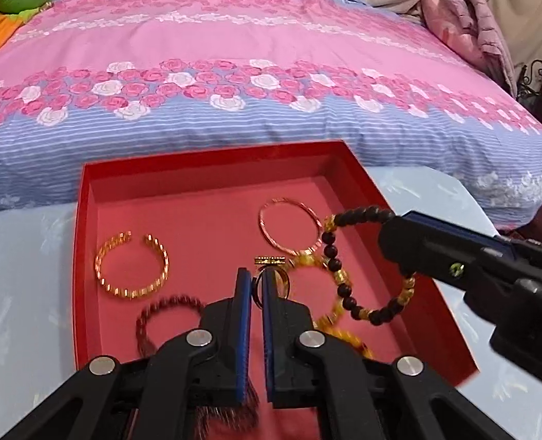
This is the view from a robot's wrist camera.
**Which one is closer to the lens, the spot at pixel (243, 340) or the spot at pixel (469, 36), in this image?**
the spot at pixel (243, 340)

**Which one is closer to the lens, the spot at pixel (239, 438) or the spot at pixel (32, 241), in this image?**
the spot at pixel (239, 438)

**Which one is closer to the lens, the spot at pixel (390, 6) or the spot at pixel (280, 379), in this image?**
the spot at pixel (280, 379)

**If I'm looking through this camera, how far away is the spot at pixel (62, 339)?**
0.18 meters

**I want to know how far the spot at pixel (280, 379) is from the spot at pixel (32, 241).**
0.26 meters

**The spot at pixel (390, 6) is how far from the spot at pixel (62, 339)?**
1.25 meters

